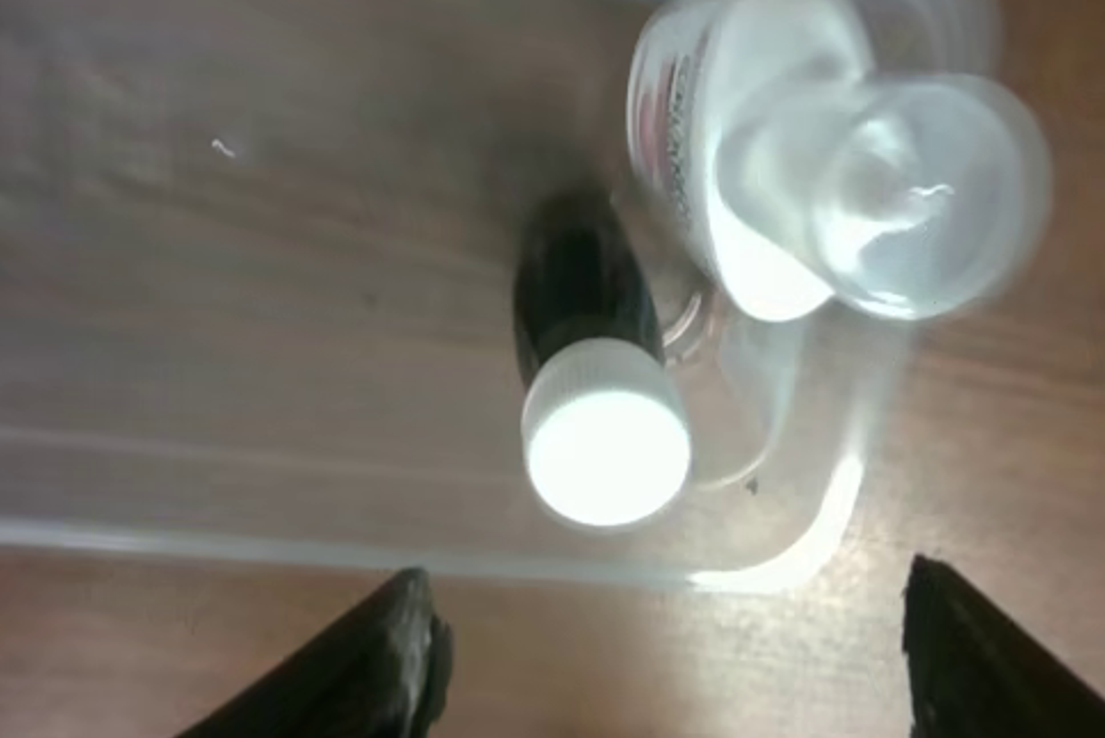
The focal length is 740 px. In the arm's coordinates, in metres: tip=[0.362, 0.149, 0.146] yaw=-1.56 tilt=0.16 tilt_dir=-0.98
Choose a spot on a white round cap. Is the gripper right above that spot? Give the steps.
White round cap: pixel (606, 428)
Spot straight below the gripper: (611, 451)
Error right in the image ≈ -0.001 m
Error up in the image ≈ 0.005 m
Image right, in the arm's axes = (cos(yaw), sin(yaw)) = (cos(-1.56), sin(-1.56)) = (0.011, -1.000)
Image up, in the arm's axes = (-sin(yaw), cos(yaw)) = (1.000, 0.011)
Move = error right × image right + error up × image up = -0.001 × (0.011, -1.000) + 0.005 × (1.000, 0.011) = (0.005, 0.001) m
Target = tip + move = (0.362, 0.149) + (0.005, 0.001) = (0.367, 0.150) m
Length of the move = √(0.005² + 0.001²) = 0.005 m
Lined up (within 0.02 m)? 0.005 < 0.02, so yes
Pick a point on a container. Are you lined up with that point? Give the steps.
Container: pixel (254, 131)
Spot straight below the gripper: (611, 451)
Error right in the image ≈ -0.094 m
Error up in the image ≈ 0.048 m
Image right, in the arm's axes = (cos(yaw), sin(yaw)) = (cos(-1.56), sin(-1.56)) = (0.011, -1.000)
Image up, in the arm's axes = (-sin(yaw), cos(yaw)) = (1.000, 0.011)
Move = error right × image right + error up × image up = -0.094 × (0.011, -1.000) + 0.048 × (1.000, 0.011) = (0.047, 0.095) m
Target = tip + move = (0.362, 0.149) + (0.047, 0.095) = (0.409, 0.244) m
Length of the move = √(0.047² + 0.095²) = 0.106 m
Lined up (within 0.02 m)? 0.106 ≥ 0.02, so no
